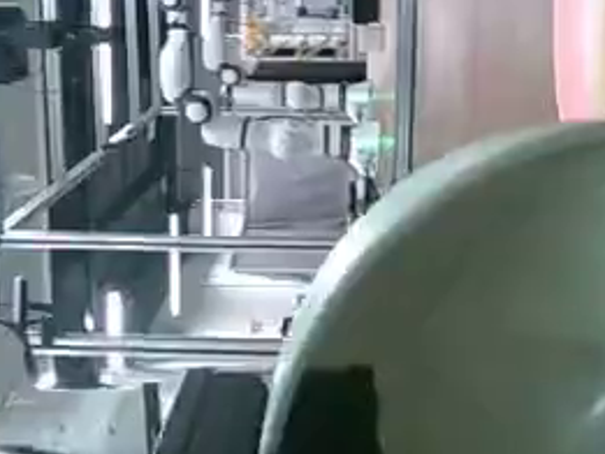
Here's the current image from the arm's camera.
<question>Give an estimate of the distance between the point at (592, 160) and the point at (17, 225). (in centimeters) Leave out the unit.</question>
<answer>291.8</answer>
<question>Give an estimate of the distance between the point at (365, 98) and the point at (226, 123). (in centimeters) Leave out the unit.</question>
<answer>122.5</answer>
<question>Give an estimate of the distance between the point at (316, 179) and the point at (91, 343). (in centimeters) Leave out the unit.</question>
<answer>568.9</answer>
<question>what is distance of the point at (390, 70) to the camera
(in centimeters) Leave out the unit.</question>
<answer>293.8</answer>
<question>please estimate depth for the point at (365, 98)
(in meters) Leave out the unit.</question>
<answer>4.369</answer>
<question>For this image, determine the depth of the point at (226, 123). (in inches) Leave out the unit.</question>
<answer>130.9</answer>
